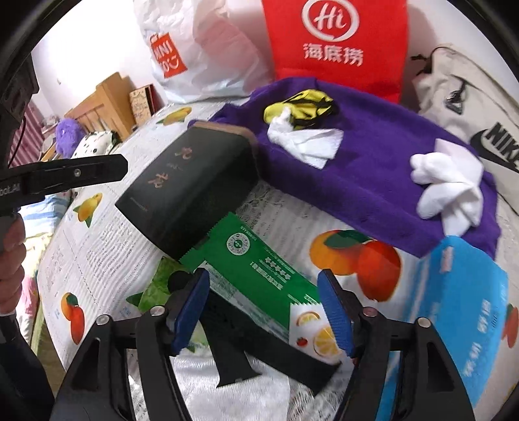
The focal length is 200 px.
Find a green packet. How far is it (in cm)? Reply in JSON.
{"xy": [233, 250], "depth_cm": 14.0}
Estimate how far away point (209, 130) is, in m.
0.166
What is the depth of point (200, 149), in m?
0.152
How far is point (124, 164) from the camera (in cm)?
10.8
